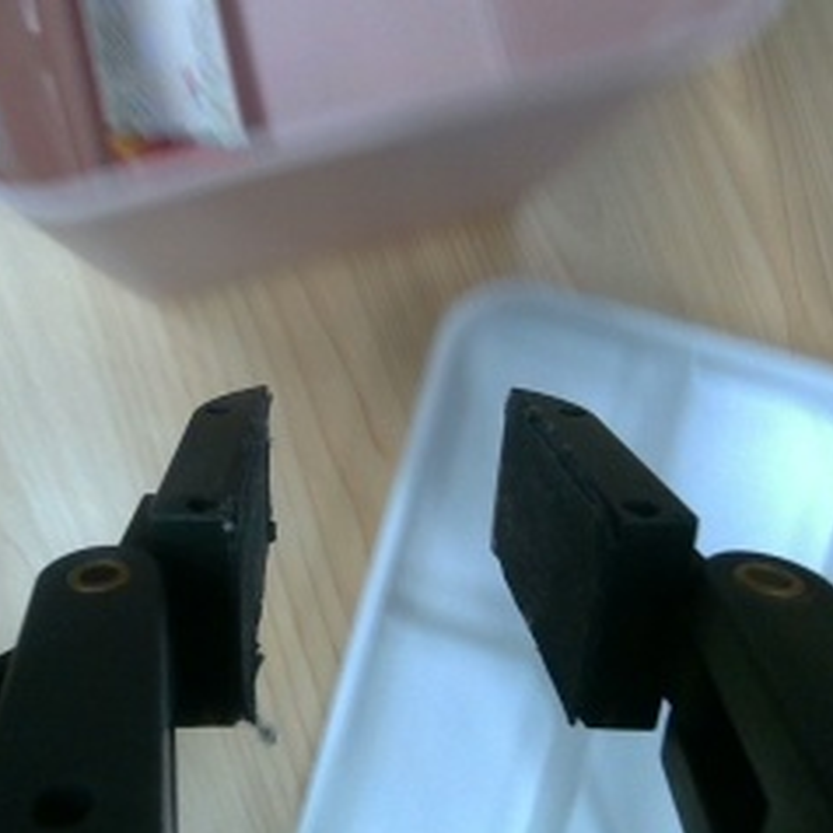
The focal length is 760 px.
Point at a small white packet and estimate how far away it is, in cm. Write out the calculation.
Position in the image: (162, 71)
Edge pixels: (99, 86), (229, 60)
Size in the image = √((229 − 99)² + (86 − 60)²) = 133 px
True size ≈ 4.4 cm
Depth = focal length × true size ÷ size in the image = 760 × 4.4 ÷ 133 = 25.1 cm
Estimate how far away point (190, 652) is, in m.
0.077
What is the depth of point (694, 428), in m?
0.259
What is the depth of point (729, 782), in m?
0.065
